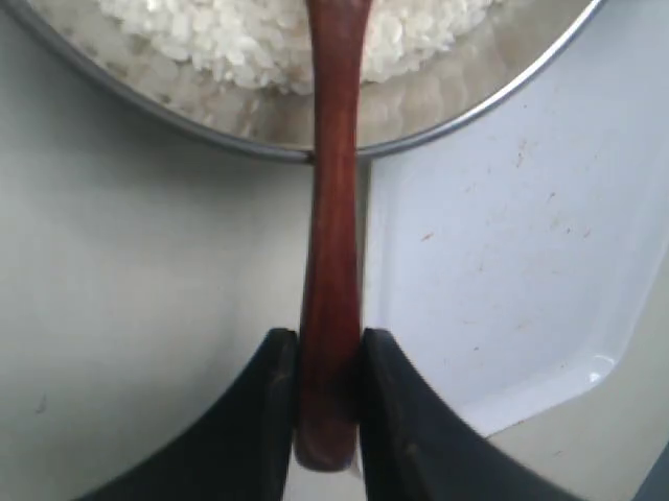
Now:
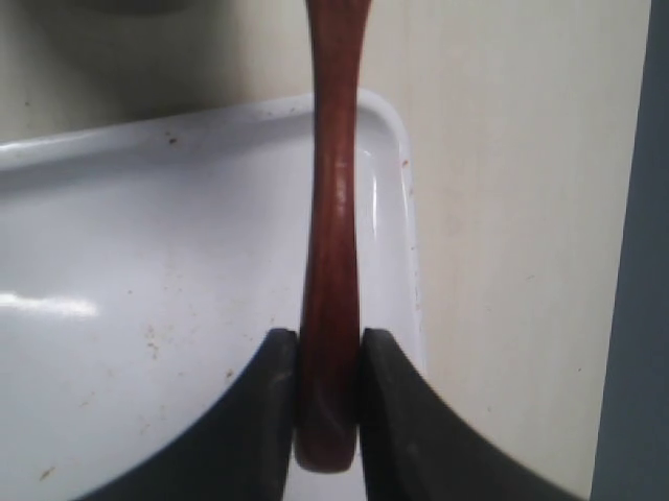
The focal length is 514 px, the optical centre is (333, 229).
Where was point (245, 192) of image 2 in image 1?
[630, 34]
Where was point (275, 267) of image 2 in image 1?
[618, 110]
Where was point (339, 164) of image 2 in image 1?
moved
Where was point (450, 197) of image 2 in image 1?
out of view
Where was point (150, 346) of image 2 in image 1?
[520, 154]
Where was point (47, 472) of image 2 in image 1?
[431, 234]
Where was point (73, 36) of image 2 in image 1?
out of view
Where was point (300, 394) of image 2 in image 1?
on the gripper
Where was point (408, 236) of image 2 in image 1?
out of view
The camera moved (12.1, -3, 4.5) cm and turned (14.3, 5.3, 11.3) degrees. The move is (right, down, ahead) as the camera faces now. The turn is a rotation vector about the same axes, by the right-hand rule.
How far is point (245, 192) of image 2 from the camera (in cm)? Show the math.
Same point in image 1: (630, 34)
Lens distortion: small
Without the rotation = (630, 34) rotated by (-14.3, -5.3, -11.3) degrees = (526, 132)
Shift in x = 526 - 245 = 281 px
Pixels from centre = 526 - 333 = 193 px
Depth = (focal length × move right - pixels from centre × move ahead) / shift = (514 × 12.1 - 193 × 4.5) / 281 = (6219.4 - 868.5) / 281 = 5350.9 / 281 = 19.0 cm
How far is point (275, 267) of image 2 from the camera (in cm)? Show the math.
Same point in image 1: (618, 110)
Lens distortion: small
Without the rotation = (618, 110) rotated by (-14.3, -5.3, -11.3) degrees = (536, 197)
Shift in x = 536 - 275 = 261 px
Pixels from centre = 536 - 333 = 203 px
Depth = (focal length × move right - pixels from centre × move ahead) / shift = (514 × 12.1 - 203 × 4.5) / 261 = (6219.4 - 913.5) / 261 = 5305.9 / 261 = 20.3 cm
